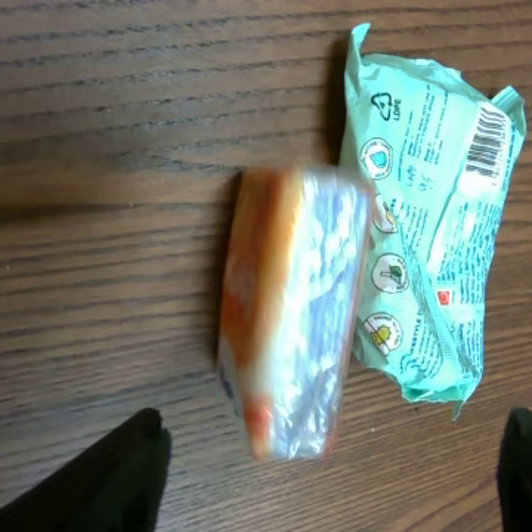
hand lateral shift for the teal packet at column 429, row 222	Right 4 cm.
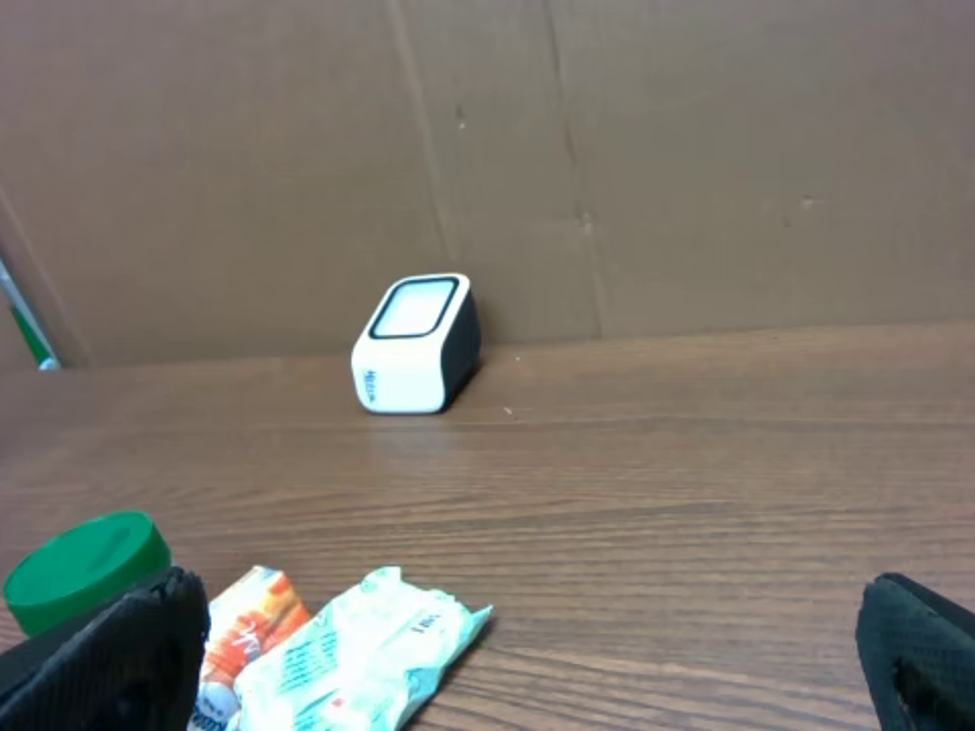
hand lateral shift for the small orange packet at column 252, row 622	Left 14 cm.
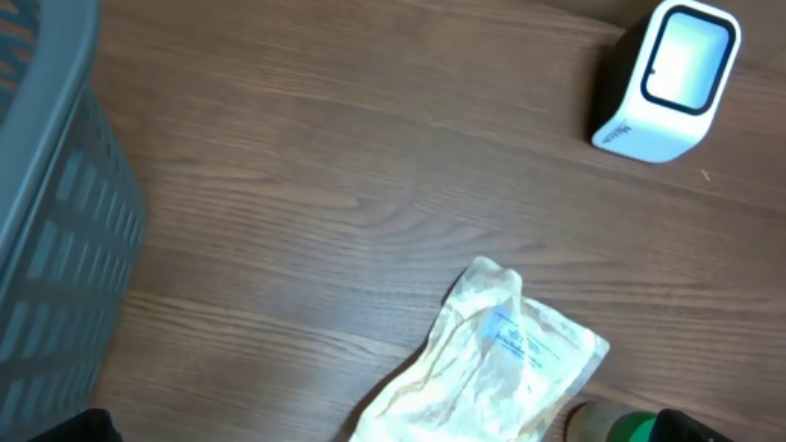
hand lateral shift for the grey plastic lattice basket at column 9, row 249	Left 12 cm.
